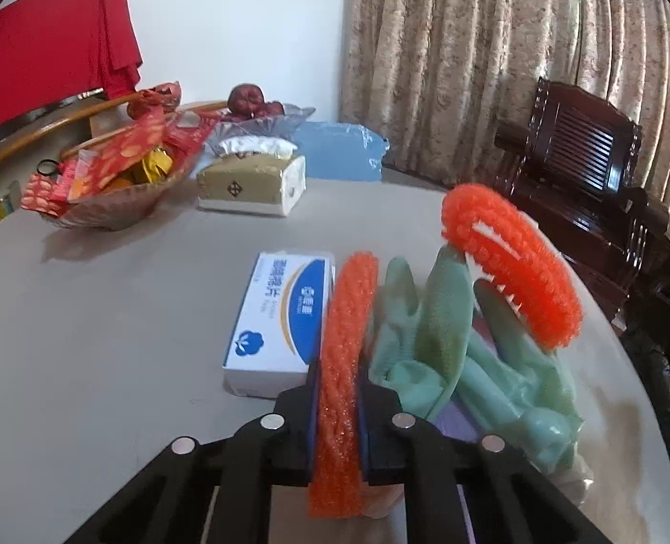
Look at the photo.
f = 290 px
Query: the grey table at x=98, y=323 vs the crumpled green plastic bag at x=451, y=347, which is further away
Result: The grey table.
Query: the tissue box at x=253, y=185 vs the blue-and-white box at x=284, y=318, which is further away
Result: The tissue box.
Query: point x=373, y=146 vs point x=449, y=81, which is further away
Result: Point x=449, y=81.
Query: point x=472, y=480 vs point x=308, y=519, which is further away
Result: Point x=308, y=519.
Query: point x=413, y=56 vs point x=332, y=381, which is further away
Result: Point x=413, y=56.
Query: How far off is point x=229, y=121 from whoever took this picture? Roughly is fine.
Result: 488 mm.
